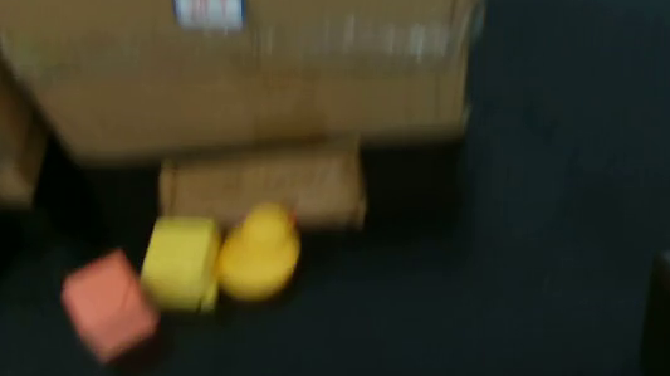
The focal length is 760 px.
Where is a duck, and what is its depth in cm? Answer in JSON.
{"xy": [258, 257], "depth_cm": 46.3}
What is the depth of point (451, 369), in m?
0.439
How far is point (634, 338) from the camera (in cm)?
45.2
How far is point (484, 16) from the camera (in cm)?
64.8
